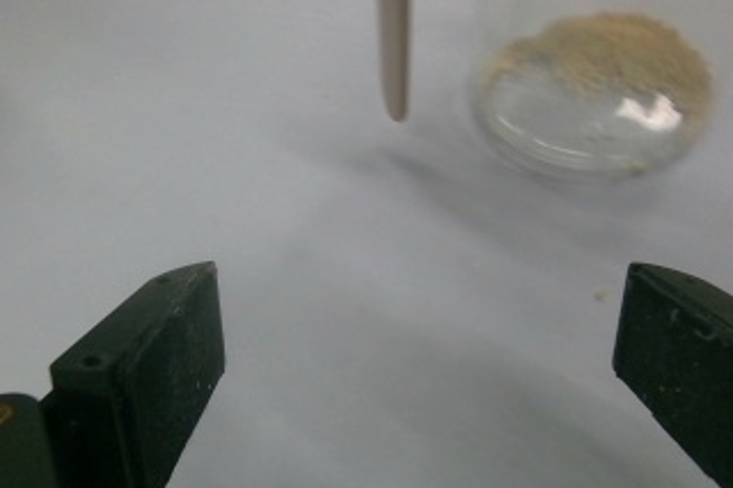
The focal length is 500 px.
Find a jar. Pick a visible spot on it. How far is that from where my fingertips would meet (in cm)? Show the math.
Where the fingertips would meet: at (418, 292), depth ≈ 11.2 cm
Jar: at (608, 63), depth ≈ 18.2 cm
Ahead = object depth - fingertip depth = 18.2 - 11.2 = 7.0 cm
Right of the fingertips ≈ 7.5 cm
Down from the fingertips ≈ -8.0 cm
Distance = √(ahead² + right² + down²) = √(7.0² + 7.5² + (-8.0)²) = 13.0 cm
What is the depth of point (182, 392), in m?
0.08
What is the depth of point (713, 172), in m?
0.15
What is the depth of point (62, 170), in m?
0.19
